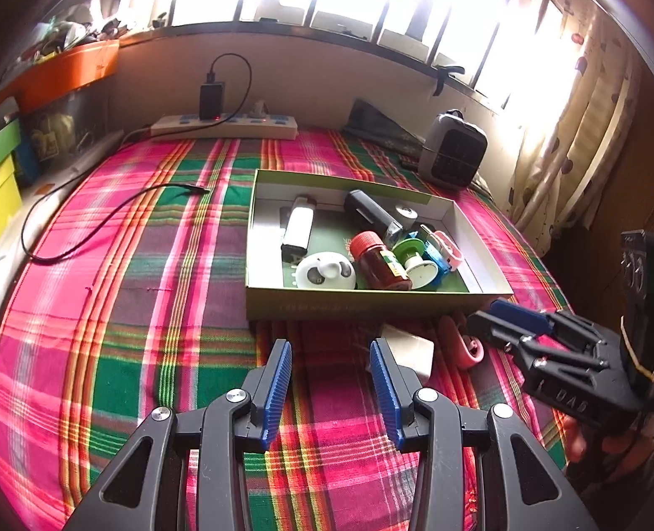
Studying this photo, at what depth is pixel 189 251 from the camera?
0.631 feet

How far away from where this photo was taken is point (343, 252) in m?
0.228

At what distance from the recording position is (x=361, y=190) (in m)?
0.269

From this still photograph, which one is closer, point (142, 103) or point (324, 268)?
point (324, 268)

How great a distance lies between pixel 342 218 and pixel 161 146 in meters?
0.313

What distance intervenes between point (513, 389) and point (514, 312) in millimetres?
76

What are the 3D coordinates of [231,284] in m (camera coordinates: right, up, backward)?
(-0.070, -0.014, -0.179)

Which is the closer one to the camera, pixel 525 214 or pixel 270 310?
pixel 270 310

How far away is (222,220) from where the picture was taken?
0.223 meters

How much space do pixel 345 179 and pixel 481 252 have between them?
0.169 m

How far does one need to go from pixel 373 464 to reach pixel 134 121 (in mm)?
652

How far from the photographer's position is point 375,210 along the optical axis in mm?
240

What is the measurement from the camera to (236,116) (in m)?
0.380

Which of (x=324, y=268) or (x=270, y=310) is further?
(x=324, y=268)

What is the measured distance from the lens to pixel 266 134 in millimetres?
383

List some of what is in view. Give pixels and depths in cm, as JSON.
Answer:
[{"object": "white block", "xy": [411, 351], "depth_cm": 15.4}, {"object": "red-capped jar", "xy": [381, 265], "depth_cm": 18.5}, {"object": "green cardboard box", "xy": [371, 302], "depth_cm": 16.5}, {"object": "grey heater", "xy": [452, 152], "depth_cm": 37.1}, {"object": "white round toy", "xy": [325, 271], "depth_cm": 17.7}, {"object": "power strip", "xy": [224, 125], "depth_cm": 35.2}]

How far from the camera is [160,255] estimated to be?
181 mm

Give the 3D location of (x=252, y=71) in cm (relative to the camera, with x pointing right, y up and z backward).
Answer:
(-14.2, 37.7, -37.9)
